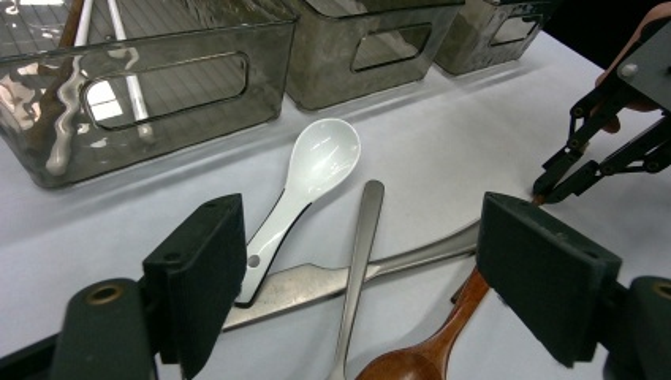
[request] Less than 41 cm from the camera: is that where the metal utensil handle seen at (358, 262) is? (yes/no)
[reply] Yes
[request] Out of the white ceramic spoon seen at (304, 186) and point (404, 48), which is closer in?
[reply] The white ceramic spoon seen at (304, 186)
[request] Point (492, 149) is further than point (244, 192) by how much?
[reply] 8.9 cm
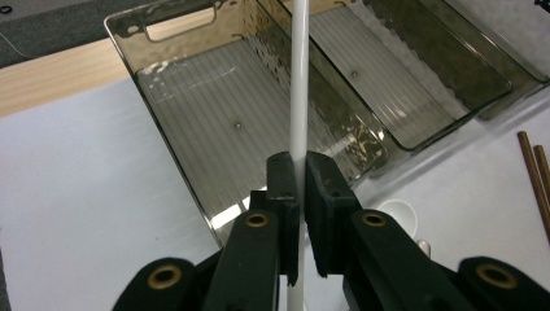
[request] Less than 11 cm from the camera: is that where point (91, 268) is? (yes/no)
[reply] No
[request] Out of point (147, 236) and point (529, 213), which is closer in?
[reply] Point (147, 236)
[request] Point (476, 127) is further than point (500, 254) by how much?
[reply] 6.5 cm
